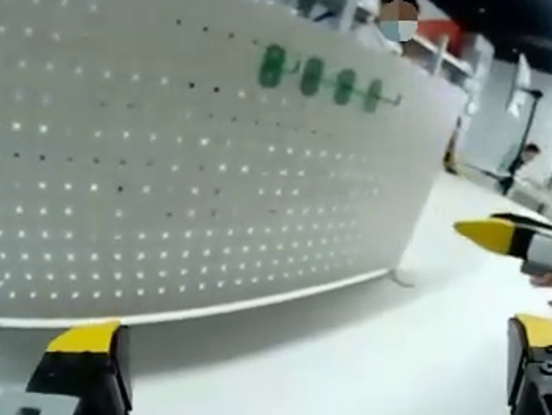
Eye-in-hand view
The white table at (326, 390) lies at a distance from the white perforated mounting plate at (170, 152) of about 31 cm.
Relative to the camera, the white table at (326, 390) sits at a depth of 35 cm.
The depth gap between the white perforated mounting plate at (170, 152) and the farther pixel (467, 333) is 19 cm.
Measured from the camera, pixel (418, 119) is 47 cm away.
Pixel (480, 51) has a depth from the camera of 394 cm.
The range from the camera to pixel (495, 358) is 43 cm.
